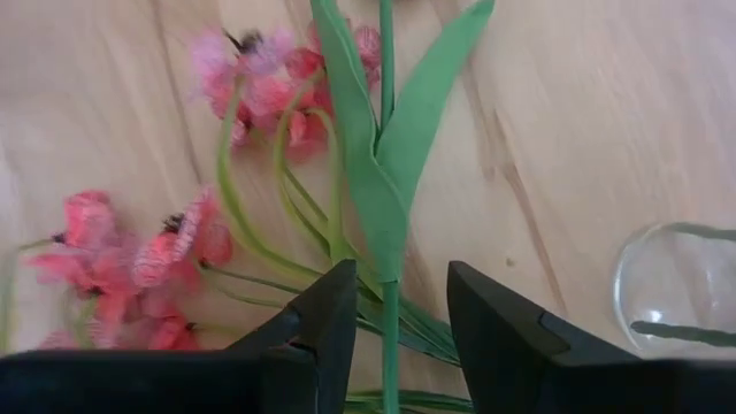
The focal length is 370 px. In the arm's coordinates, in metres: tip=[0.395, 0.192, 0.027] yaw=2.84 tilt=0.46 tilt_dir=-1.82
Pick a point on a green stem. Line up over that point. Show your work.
Green stem: pixel (389, 344)
Spot straight below the gripper: (403, 271)
Error right in the image ≈ -0.004 m
Error up in the image ≈ -0.023 m
Image right, in the arm's axes = (cos(yaw), sin(yaw)) = (cos(2.84), sin(2.84)) = (-0.955, 0.297)
Image up, in the arm's axes = (-sin(yaw), cos(yaw)) = (-0.297, -0.955)
Move = error right × image right + error up × image up = -0.004 × (-0.955, 0.297) + (-0.023) × (-0.297, -0.955) = (0.011, 0.021) m
Target = tip + move = (0.395, 0.192) + (0.011, 0.021) = (0.406, 0.213) m
Distance to move = √(0.011² + 0.021²) = 0.024 m
Lined up before moving (within 0.02 m)? 0.024 ≥ 0.02, so no
